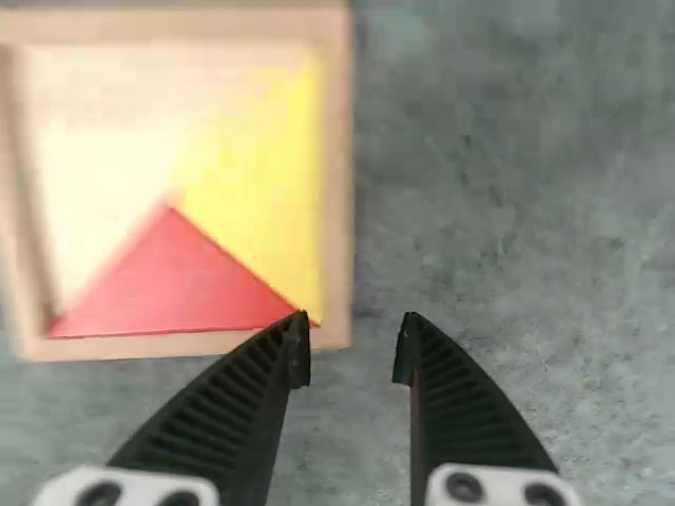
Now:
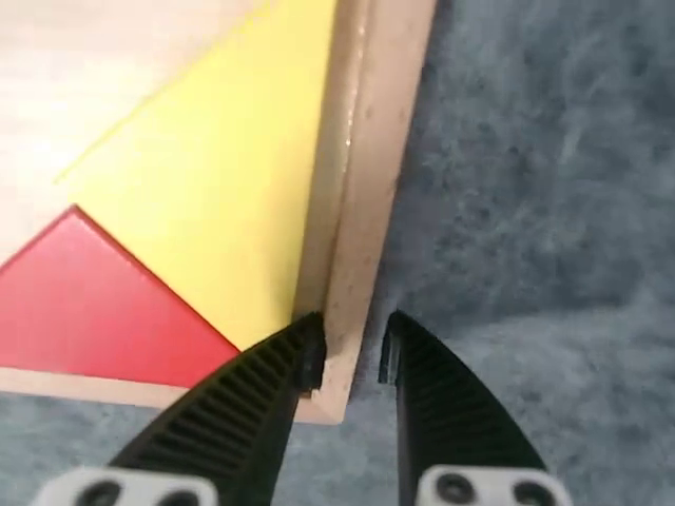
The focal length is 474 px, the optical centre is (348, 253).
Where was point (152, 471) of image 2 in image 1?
on the gripper
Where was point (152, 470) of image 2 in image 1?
on the gripper
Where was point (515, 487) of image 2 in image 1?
on the gripper
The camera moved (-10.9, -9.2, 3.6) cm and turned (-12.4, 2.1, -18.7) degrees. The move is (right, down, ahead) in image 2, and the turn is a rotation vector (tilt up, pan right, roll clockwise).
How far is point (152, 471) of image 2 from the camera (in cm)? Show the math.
In image 1: it moves with the camera, so can't triangulate
Depth ≈ 7.8 cm
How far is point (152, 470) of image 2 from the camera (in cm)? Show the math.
In image 1: it moves with the camera, so can't triangulate
Depth ≈ 7.8 cm
